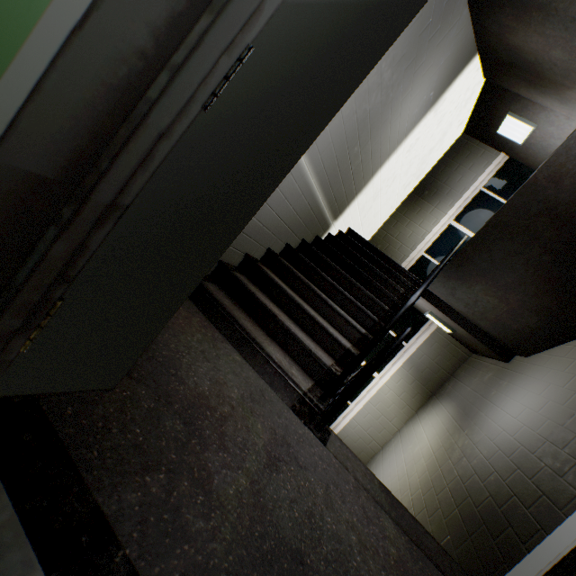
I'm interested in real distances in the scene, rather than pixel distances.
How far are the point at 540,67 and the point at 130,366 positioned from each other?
491 cm

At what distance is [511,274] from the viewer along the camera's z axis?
3223 millimetres

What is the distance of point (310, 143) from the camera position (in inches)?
37.6

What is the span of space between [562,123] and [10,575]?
7014mm

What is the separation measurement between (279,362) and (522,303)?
121 inches

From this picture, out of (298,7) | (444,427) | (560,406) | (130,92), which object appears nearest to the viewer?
(130,92)

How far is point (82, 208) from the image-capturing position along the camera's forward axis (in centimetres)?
57

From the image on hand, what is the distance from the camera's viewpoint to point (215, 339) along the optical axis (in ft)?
6.72

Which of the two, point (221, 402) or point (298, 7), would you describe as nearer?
point (298, 7)

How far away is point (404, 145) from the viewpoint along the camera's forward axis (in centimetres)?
412

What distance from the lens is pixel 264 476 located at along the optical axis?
49.5 inches

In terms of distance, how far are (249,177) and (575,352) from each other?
12.7 feet

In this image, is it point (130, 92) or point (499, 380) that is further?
point (499, 380)

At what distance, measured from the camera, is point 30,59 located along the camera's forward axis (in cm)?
45

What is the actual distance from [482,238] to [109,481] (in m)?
3.75

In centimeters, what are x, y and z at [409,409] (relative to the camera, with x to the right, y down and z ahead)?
(242, 244, 576)

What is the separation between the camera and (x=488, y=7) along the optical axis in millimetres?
2670

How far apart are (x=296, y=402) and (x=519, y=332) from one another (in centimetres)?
327

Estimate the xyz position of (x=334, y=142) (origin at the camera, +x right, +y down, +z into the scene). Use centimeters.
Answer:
(44, -137, 272)

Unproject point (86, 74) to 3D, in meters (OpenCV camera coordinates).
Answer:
(-0.33, -0.35, 0.47)

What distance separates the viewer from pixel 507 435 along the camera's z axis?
2883 mm

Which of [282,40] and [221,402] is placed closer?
[282,40]

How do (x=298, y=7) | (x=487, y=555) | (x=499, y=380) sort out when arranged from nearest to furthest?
(x=298, y=7)
(x=487, y=555)
(x=499, y=380)
